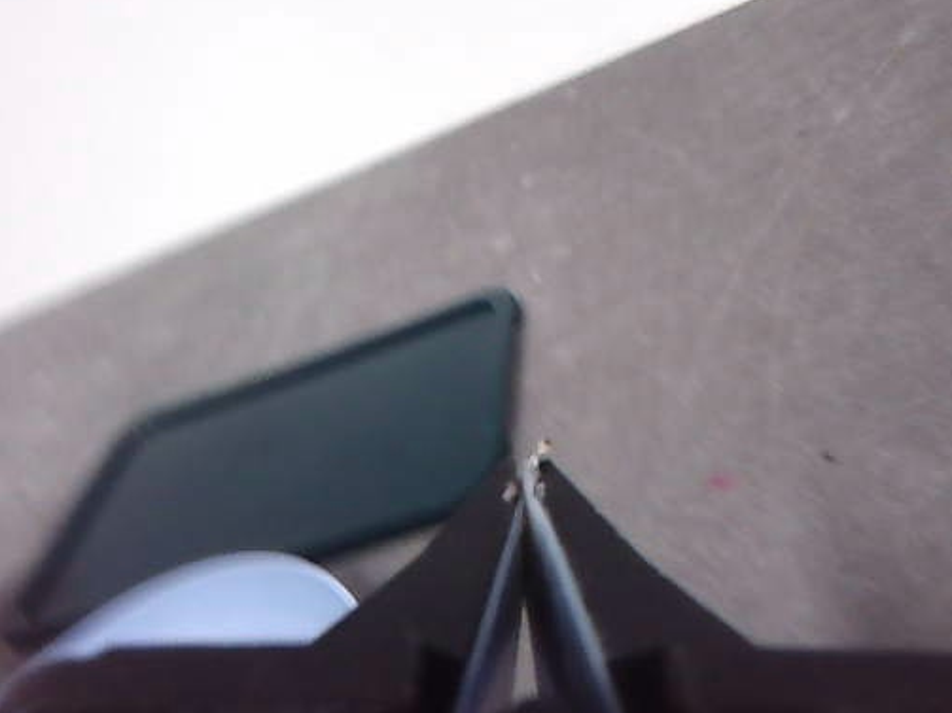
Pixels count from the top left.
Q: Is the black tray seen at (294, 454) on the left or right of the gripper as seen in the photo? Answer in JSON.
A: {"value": "left"}
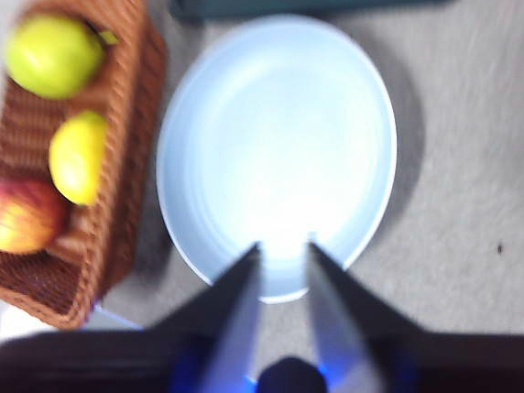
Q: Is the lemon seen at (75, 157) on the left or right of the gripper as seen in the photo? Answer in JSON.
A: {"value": "left"}
